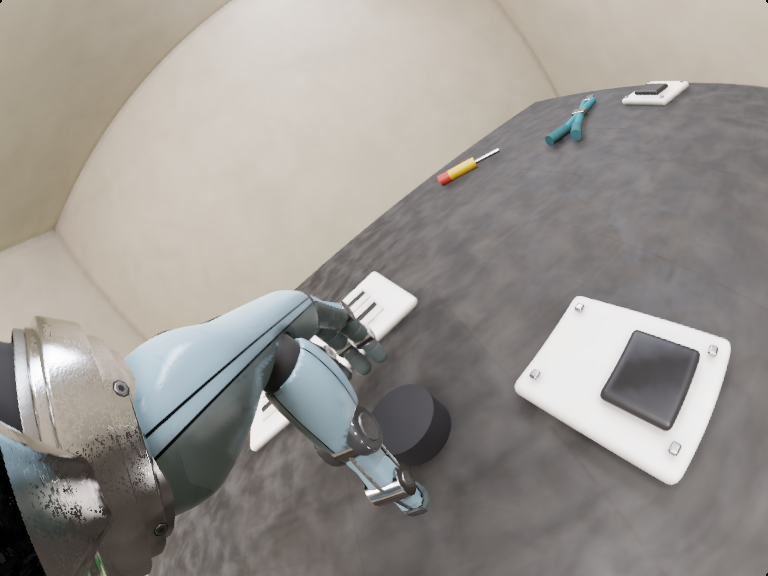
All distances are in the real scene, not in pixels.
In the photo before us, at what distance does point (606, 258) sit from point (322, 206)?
2.057m

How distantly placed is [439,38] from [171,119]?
7.248 feet

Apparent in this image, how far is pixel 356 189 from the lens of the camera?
6.767 feet

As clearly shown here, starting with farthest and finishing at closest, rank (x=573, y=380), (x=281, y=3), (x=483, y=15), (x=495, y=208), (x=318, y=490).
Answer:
(x=483, y=15) → (x=281, y=3) → (x=495, y=208) → (x=318, y=490) → (x=573, y=380)

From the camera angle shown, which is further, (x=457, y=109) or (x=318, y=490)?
(x=457, y=109)

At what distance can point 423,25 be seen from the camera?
1.618 meters

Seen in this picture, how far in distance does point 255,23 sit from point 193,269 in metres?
2.047

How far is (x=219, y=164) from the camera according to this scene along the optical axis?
176.3 centimetres

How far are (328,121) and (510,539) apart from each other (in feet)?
7.335

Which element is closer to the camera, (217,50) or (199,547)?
(199,547)

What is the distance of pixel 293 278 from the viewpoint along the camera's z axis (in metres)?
2.219

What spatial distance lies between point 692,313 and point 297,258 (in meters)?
2.248

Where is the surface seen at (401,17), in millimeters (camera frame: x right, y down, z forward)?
(138, -2141, 1564)

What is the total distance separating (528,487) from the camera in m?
0.124

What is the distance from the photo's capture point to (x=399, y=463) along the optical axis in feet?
0.393

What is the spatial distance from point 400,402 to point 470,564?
0.428ft

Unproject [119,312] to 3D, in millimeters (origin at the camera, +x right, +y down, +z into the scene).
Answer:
(-2548, 236, 1941)

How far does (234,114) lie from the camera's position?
64.81 inches

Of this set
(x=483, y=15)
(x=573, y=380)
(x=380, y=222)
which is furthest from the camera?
(x=483, y=15)

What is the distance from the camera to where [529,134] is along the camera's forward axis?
0.530 meters

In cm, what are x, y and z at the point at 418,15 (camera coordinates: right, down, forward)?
(27.8, -219.6, 157.2)

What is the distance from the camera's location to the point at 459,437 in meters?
0.182

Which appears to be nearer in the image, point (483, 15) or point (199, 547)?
point (199, 547)
